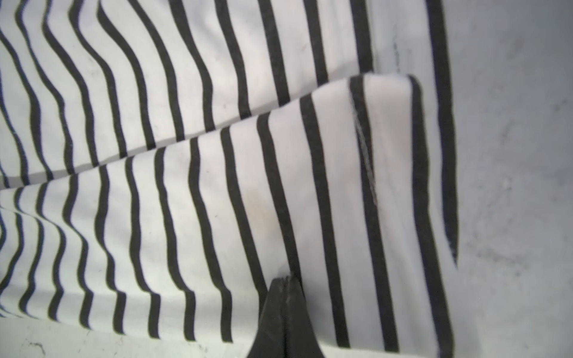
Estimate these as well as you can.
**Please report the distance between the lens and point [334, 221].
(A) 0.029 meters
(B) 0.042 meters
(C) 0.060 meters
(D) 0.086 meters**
D

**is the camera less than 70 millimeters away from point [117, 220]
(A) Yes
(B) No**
B

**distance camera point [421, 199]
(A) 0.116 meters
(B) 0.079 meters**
B

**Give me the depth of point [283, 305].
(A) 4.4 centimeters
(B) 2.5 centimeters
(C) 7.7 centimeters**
C

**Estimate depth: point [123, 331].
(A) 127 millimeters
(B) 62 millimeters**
A

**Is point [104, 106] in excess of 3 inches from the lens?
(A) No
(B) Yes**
B

